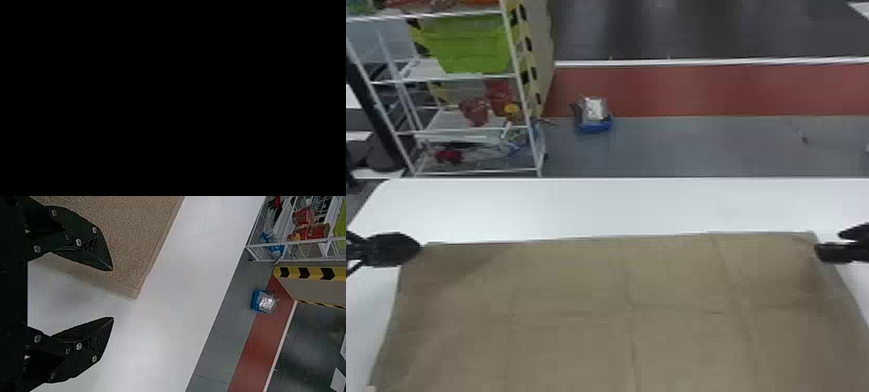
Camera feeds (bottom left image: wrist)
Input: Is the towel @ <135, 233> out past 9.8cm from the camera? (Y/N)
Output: Y
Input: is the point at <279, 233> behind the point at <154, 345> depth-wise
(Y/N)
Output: Y
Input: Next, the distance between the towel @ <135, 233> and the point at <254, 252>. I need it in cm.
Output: 164cm
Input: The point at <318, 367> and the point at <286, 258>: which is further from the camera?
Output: the point at <318, 367>
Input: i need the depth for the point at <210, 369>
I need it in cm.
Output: 161cm
